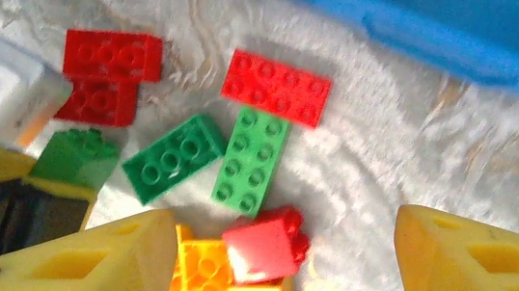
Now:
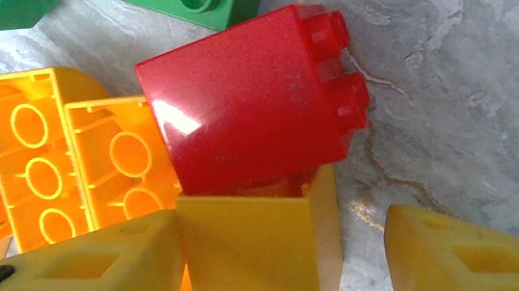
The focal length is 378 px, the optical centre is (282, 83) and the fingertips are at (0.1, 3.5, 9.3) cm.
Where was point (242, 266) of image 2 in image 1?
out of view
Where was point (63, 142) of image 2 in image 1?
[177, 258]
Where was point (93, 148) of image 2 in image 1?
[190, 263]
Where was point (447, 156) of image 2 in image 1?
[341, 272]
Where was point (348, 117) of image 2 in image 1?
[299, 259]
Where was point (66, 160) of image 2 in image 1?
[177, 267]
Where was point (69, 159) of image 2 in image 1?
[179, 267]
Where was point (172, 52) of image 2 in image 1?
[238, 230]
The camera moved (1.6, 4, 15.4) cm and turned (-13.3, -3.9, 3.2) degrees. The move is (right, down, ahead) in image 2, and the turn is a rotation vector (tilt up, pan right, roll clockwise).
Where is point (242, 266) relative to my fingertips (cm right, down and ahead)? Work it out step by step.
In image 1: out of view, so can't triangulate
Estimated depth ≈ 8.5 cm
Right of the camera = (x - centre x) · depth / focal length = (242 - 282) · 8.5 / 378 = -0.9 cm
Down from the camera = (y - centre y) · depth / focal length = (266 - 83) · 8.5 / 378 = 4.1 cm
Offset = (right, down, depth) - fingertips = (-0.9, 4.1, 8.5) - (0.1, 3.5, 9.3) = (-1.0, 0.6, -0.8) cm
Between the fingers? yes
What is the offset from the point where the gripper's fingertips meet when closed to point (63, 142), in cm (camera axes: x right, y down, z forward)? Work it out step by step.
In image 1: (177, 258)
Lens distortion: small
Corrected for the turn = (177, 258) rotated by (13.3, 3.9, -3.2) degrees = (218, 163)
Parallax in x = 218 - 63 = 155 px
Pixels from centre = 218 - 282 = -64 px
Depth = (focal length · move right - pixels from centre · move ahead) / parallax = (378 · 1.6 - (-64) · 15.4) / 155 = (604.8 - (-985.6)) / 155 = 1590.4 / 155 = 10.3 cm
Right of the camera = (x - centre x) · depth / focal length = (63 - 282) · 10.3 / 378 = -6.0 cm
Down from the camera = (y - centre y) · depth / focal length = (142 - 83) · 10.3 / 378 = 1.6 cm
Offset = (right, down, depth) - fingertips = (-6.0, 1.6, 10.3) - (0.1, 3.5, 9.3) = (-6.1, -1.9, 1.0) cm
Between the fingers? no
